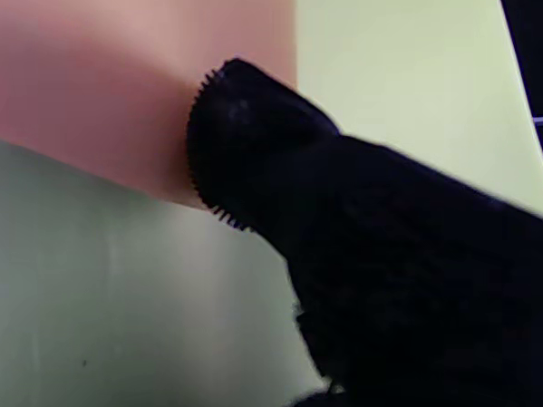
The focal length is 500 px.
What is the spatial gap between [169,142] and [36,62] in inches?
1.43

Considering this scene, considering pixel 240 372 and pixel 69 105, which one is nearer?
pixel 69 105

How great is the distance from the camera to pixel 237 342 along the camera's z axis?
0.126 m

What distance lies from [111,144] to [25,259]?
3.2 centimetres

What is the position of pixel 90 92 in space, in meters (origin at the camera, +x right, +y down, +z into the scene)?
(-0.042, -0.026, 0.108)

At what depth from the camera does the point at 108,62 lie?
4.40 inches

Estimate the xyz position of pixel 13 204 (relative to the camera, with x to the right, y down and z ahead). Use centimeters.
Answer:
(-5.4, 0.1, 9.6)

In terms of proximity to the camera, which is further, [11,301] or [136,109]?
[136,109]

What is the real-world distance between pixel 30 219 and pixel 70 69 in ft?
0.118

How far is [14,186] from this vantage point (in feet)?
0.316

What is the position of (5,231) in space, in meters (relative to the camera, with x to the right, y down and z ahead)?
(-0.055, 0.006, 0.095)

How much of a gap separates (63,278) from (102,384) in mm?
24

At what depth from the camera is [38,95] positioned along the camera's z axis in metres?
0.101

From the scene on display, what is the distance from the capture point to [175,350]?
4.56 inches

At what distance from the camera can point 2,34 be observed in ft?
0.320

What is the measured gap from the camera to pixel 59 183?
0.102 metres

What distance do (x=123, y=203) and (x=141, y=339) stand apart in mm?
31

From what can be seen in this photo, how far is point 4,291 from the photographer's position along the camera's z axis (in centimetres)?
9.3

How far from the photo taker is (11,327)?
94mm
